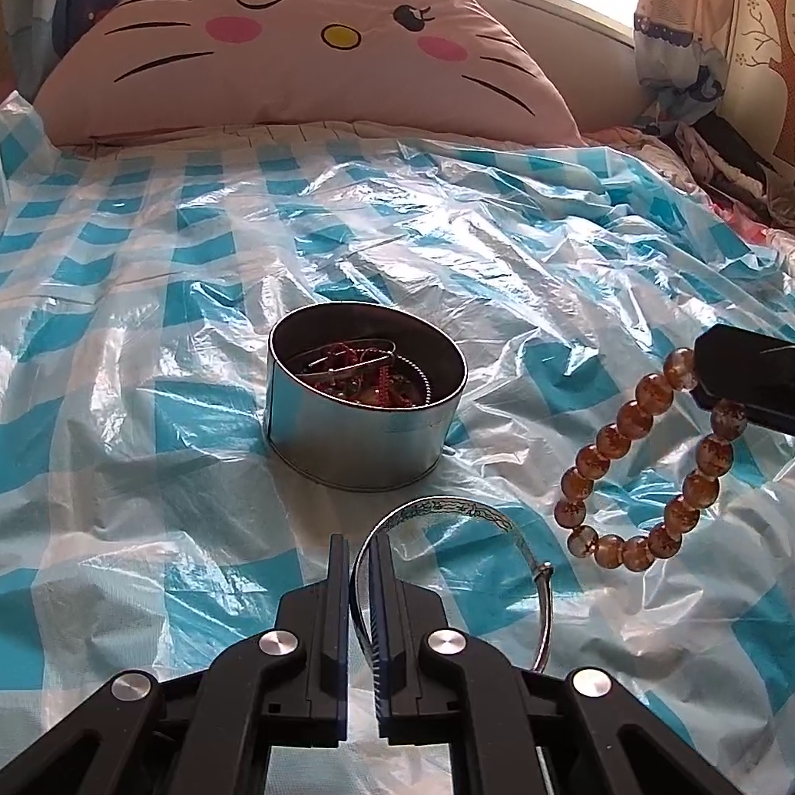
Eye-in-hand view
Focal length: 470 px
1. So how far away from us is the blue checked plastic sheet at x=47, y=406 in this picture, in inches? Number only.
8.7
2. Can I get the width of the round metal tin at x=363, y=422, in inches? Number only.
3.4
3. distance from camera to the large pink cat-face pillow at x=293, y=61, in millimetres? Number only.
653
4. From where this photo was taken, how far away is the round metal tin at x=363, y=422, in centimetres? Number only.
19.6
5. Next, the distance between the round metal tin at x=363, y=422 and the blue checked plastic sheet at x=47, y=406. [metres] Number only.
0.174
